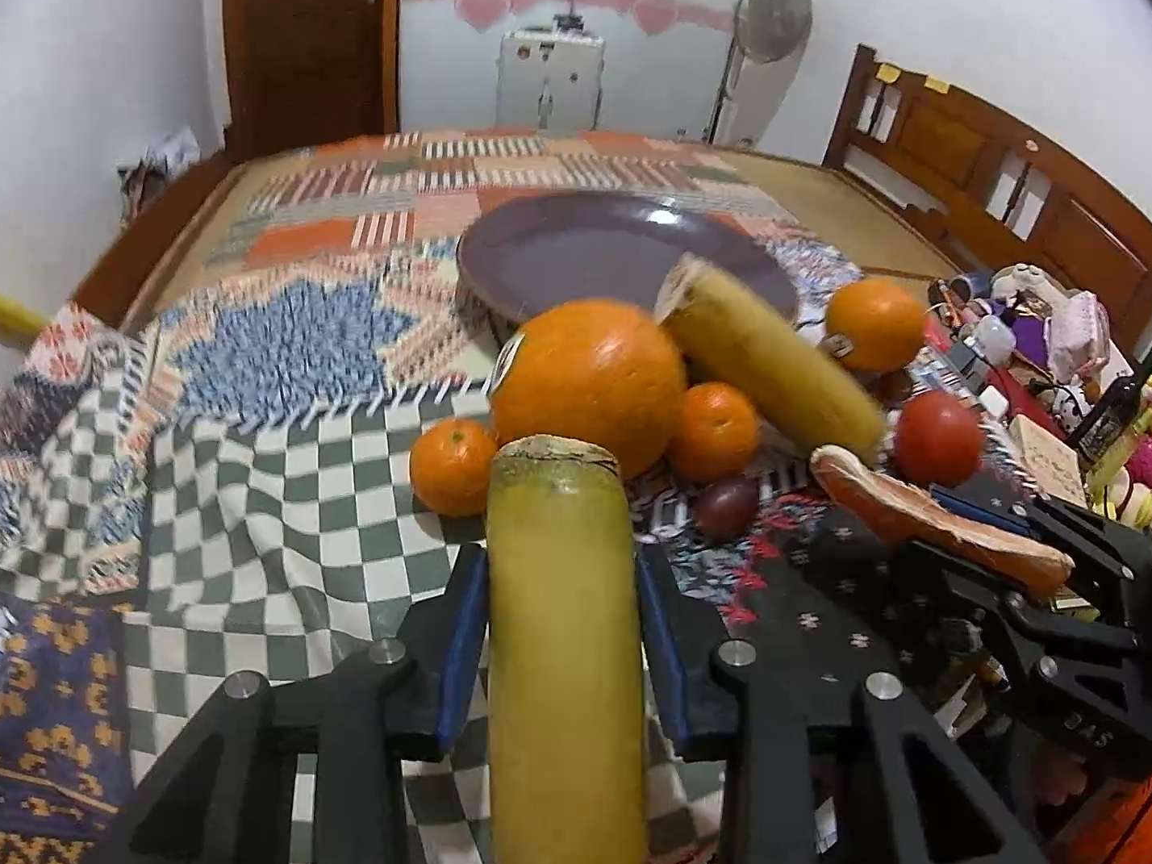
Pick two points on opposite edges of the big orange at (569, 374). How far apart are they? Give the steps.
Real size ~ 6.1 cm
Opposite edges: (501, 355), (680, 406)
Size in pixels = sqrt((680 - 501)**2 + (406 - 355)**2) = 186 px
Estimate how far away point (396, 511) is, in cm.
16.9
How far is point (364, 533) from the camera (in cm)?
16.2
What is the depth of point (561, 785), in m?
0.079
